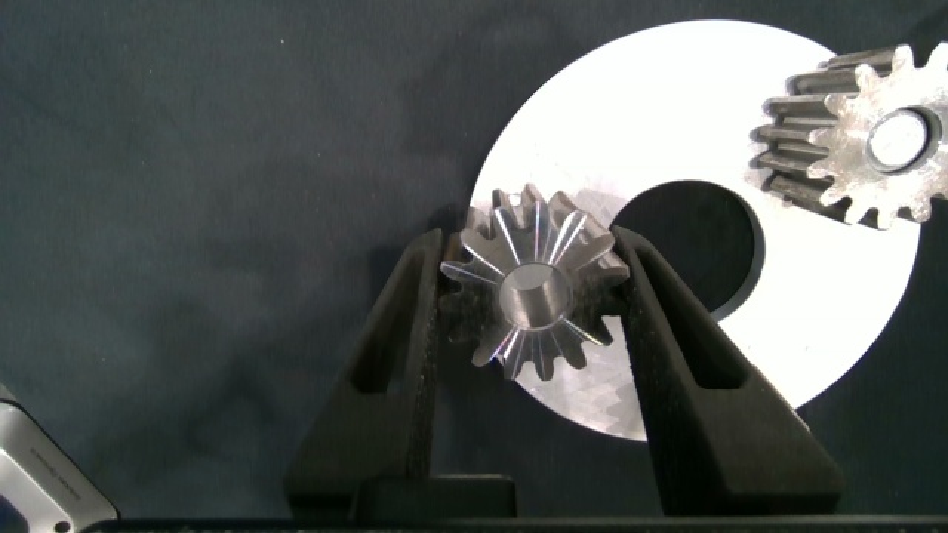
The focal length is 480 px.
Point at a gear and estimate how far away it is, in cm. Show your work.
Pixel: (531, 302)
Edges: (444, 262), (612, 305)
Size in the image = √((612 − 444)² + (305 − 262)²) = 173 px
Physical size ≈ 3.8 cm
Distance = focal length × physical size / size in the image = 480 × 3.8 / 173 = 10.5 cm
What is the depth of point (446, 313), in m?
0.107
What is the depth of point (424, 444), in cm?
8.2
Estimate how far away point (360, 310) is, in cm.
17.3
